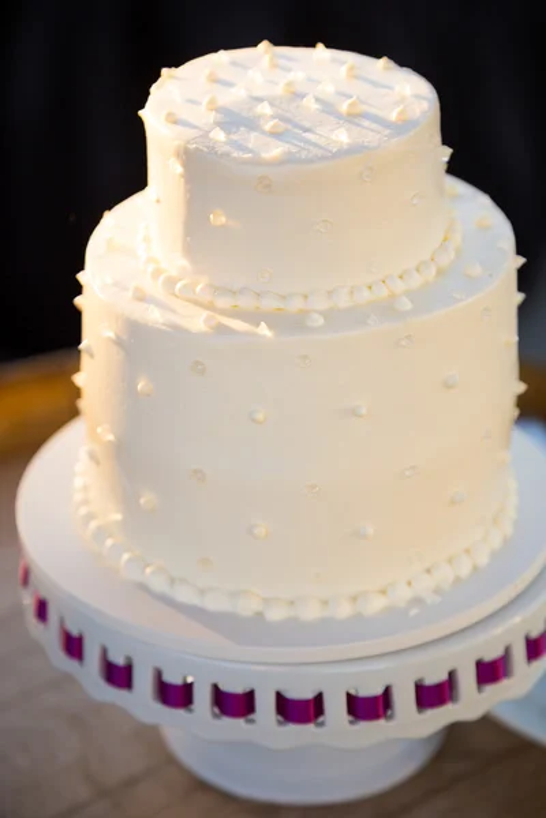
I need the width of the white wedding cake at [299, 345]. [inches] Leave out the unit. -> 8.3
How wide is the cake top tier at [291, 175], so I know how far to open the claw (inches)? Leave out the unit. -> 5.6
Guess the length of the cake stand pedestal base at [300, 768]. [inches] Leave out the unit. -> 5.3
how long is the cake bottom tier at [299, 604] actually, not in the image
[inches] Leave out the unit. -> 8.0
